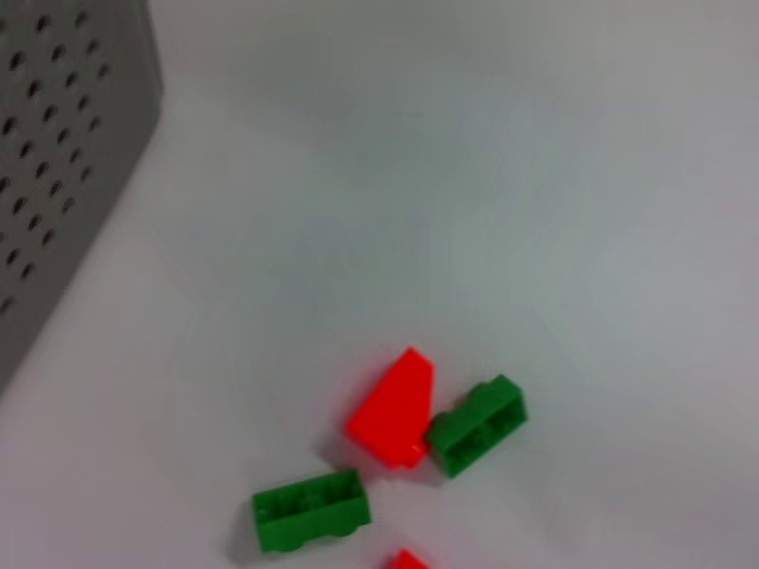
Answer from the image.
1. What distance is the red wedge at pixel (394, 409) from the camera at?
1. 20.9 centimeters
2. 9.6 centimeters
1. 20.9 centimeters
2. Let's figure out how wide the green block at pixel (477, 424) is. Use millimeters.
17 millimeters
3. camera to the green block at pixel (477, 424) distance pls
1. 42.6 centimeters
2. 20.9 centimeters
2. 20.9 centimeters
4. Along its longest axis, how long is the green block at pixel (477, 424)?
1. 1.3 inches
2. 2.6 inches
1. 1.3 inches
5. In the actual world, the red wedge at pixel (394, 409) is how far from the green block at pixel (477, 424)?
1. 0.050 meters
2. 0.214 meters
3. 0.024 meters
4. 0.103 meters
3. 0.024 meters
